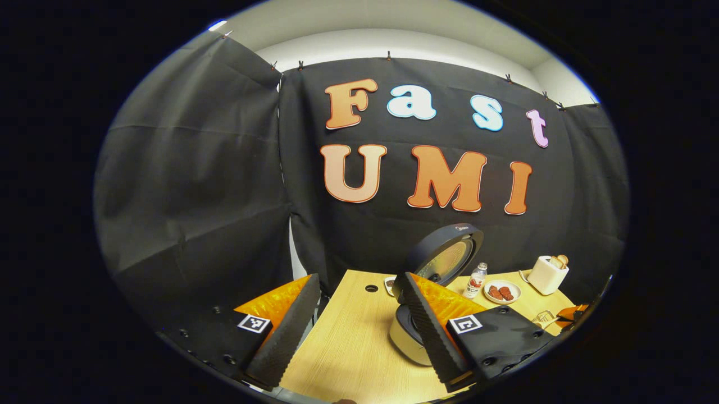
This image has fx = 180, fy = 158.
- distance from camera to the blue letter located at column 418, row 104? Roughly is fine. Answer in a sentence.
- The blue letter located at column 418, row 104 lies at roughly 28 inches from the camera.
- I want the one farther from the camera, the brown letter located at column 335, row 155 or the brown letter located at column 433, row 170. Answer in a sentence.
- When the brown letter located at column 335, row 155 and the brown letter located at column 433, row 170 are compared by camera distance, the farther is the brown letter located at column 335, row 155.
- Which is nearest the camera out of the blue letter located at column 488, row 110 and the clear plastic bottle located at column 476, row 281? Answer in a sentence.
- Checking the blue letter located at column 488, row 110 against the clear plastic bottle located at column 476, row 281, the one with less depth is the clear plastic bottle.
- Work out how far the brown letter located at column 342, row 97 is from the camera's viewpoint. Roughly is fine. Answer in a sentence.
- From where the picture was taken, the brown letter located at column 342, row 97 is about 31 inches away.
